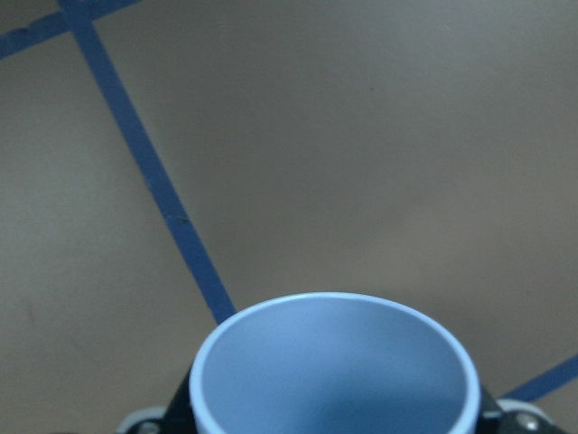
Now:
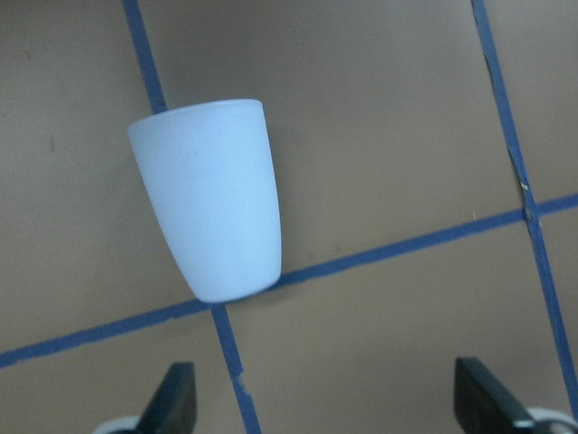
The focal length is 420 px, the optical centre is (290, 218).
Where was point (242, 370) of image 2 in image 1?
out of view
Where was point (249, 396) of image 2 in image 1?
out of view
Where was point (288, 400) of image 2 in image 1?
out of view
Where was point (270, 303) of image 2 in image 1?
out of view
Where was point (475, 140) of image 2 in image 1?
out of view
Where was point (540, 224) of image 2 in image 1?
out of view
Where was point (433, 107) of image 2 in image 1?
out of view
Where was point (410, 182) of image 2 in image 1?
out of view
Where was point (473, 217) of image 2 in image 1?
out of view
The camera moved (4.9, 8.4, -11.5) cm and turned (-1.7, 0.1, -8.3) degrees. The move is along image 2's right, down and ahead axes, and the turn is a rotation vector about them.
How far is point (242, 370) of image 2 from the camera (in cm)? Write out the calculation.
Same point in image 1: out of view, so can't triangulate
Depth by eye: about 30.7 cm
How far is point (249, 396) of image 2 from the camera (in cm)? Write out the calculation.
Same point in image 1: out of view, so can't triangulate
Depth by eye: about 30.8 cm
